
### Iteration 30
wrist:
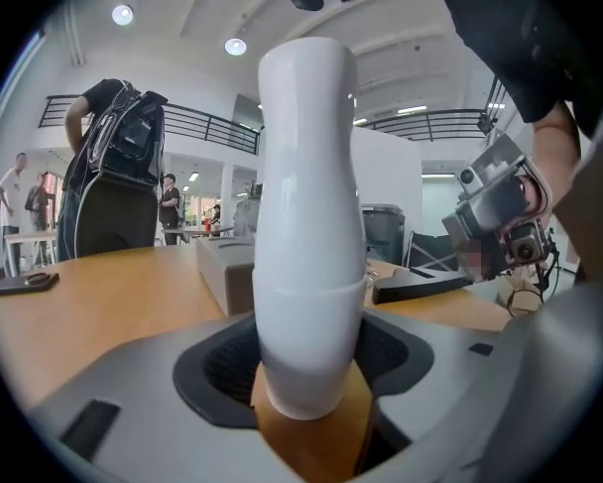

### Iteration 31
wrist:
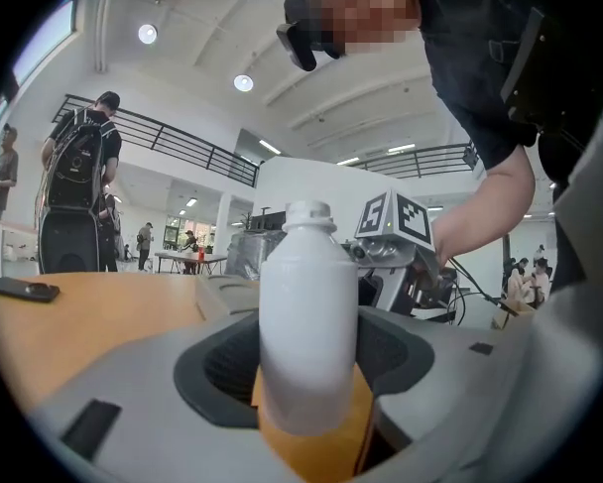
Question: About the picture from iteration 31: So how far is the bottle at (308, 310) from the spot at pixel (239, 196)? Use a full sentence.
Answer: The estimated distance from the spot at pixel (239, 196) to the bottle at (308, 310) is 5.45 metres.

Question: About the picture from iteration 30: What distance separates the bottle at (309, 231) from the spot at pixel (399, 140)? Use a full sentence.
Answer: distance from the bottle at (309, 231) to the spot at pixel (399, 140) is roughly 3.11 metres

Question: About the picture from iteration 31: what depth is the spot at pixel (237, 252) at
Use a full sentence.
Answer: The spot at pixel (237, 252) sits 1.58 metres from the camera.

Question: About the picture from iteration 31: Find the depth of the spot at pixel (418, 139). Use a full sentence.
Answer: The estimated depth of the spot at pixel (418, 139) from the camera is 5.34 metres.

